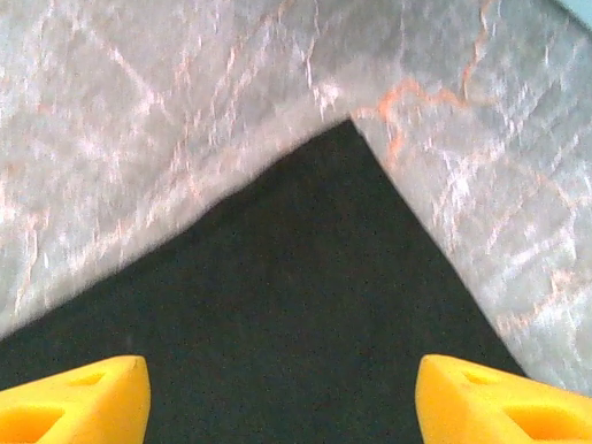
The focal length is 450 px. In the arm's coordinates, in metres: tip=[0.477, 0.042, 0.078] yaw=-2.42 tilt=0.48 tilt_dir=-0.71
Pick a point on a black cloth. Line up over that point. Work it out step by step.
Black cloth: pixel (284, 321)
Going straight down, the gripper lands at: (294, 315)
Gap right in the image ≈ -0.004 m
Gap up in the image ≈ -0.002 m
Image right, in the arm's axes = (cos(yaw), sin(yaw)) = (cos(-2.42), sin(-2.42)) = (-0.751, -0.661)
Image up, in the arm's axes = (-sin(yaw), cos(yaw)) = (0.661, -0.751)
Move = gap right × image right + gap up × image up = -0.004 × (-0.751, -0.661) + (-0.002) × (0.661, -0.751) = (0.002, 0.004) m
Target = tip + move = (0.477, 0.042) + (0.002, 0.004) = (0.479, 0.046) m
Length of the move = √(0.002² + 0.004²) = 0.004 m
Lined up to begin with (within 0.02 m)? 0.004 < 0.02, so yes
